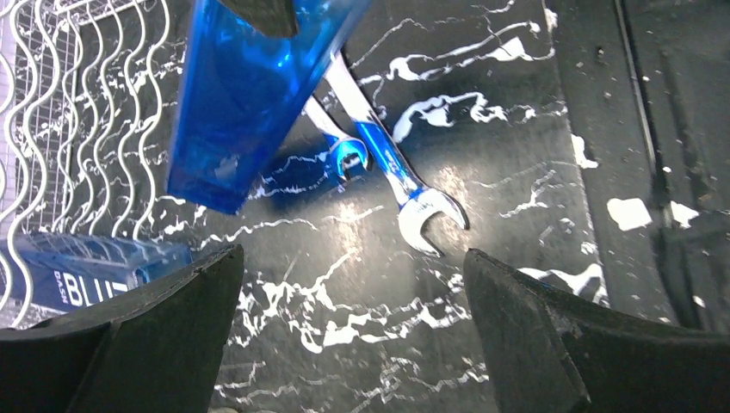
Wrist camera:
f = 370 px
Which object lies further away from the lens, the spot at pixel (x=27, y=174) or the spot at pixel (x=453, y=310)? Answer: The spot at pixel (x=27, y=174).
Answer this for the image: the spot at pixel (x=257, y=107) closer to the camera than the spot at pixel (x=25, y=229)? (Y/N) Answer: Y.
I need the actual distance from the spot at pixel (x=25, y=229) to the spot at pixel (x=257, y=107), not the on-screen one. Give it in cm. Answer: ~53.0 cm.
